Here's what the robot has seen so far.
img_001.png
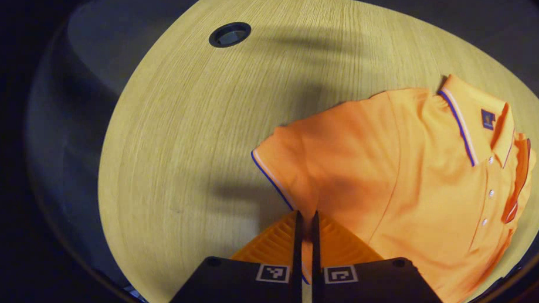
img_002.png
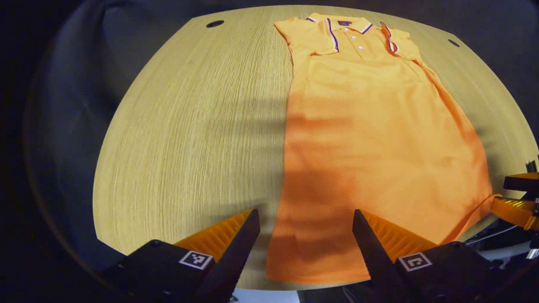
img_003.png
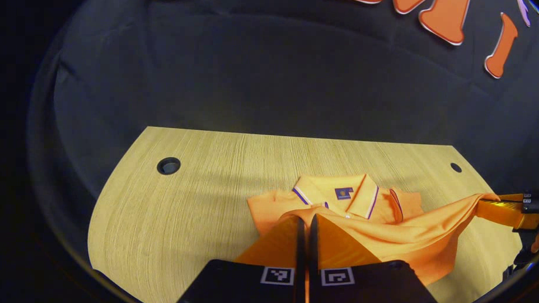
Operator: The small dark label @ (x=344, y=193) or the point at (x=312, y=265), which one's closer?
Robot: the point at (x=312, y=265)
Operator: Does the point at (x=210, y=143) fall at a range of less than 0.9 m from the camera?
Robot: yes
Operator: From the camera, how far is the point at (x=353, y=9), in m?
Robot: 0.232 m
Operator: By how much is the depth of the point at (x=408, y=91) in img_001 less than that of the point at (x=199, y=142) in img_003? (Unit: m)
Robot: 0.320 m
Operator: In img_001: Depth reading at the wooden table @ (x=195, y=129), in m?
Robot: 0.177 m
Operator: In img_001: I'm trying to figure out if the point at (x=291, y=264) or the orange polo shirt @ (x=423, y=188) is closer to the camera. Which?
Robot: the point at (x=291, y=264)
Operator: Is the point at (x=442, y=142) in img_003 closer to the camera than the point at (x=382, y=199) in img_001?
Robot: no
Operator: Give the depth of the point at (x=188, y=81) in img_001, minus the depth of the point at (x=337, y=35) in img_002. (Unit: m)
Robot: -0.125 m
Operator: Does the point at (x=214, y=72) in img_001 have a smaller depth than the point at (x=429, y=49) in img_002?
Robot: yes
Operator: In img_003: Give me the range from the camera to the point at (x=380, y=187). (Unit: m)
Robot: 0.364 m
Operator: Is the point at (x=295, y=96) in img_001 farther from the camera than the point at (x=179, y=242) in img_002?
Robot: yes
